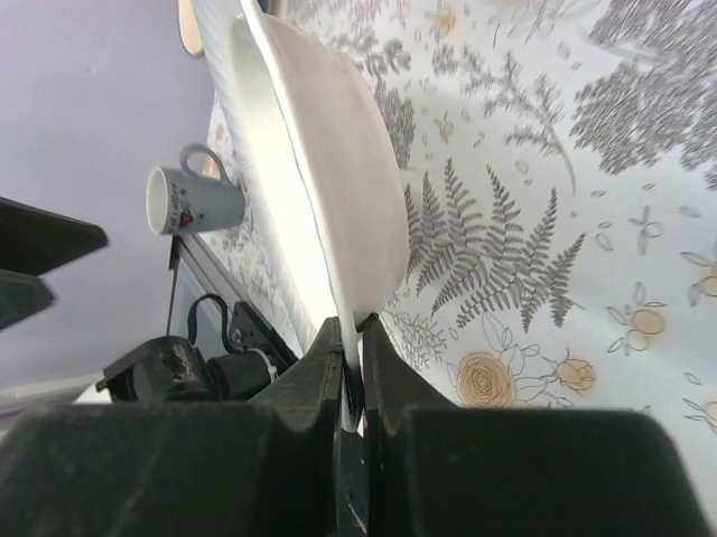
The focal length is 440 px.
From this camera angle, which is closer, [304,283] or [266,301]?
[304,283]

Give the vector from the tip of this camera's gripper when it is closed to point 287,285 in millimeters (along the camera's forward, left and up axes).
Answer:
(70, 34, 13)

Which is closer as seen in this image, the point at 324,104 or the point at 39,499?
the point at 39,499

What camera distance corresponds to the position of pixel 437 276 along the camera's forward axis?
288 millimetres

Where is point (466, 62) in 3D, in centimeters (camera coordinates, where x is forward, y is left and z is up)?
(26.3, -6.5, 12.7)

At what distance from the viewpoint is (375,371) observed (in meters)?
0.098

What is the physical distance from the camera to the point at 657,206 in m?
0.192

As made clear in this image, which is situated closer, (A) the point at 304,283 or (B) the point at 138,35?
(A) the point at 304,283

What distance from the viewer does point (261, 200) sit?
0.226 meters

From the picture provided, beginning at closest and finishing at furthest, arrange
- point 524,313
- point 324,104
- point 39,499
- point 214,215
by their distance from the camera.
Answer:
point 39,499, point 324,104, point 524,313, point 214,215

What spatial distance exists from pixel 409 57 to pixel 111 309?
0.569 m

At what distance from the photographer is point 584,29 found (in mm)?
211

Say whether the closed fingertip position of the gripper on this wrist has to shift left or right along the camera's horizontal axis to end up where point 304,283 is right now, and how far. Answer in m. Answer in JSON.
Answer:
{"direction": "left", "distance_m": 0.024}

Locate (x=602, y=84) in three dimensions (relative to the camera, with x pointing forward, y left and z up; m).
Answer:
(0.207, -0.115, 0.090)

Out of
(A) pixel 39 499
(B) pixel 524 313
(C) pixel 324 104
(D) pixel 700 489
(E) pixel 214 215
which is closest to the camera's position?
(A) pixel 39 499

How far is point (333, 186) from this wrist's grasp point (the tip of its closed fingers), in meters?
0.055

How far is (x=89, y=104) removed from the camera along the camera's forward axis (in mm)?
496

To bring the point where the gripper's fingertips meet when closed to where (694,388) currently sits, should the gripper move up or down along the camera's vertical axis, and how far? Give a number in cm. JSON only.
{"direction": "down", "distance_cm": 3.0}

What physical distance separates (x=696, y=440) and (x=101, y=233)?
318mm

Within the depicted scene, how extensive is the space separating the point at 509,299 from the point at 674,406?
0.091 meters

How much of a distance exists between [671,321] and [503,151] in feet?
0.393

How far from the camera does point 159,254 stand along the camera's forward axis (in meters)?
0.648

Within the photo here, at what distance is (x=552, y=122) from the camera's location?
0.225 m

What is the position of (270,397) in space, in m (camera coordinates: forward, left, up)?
(0.082, 0.017, -0.023)

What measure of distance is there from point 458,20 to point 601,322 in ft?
0.637

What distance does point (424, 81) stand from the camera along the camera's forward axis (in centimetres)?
28.8

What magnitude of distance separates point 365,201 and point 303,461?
0.092m
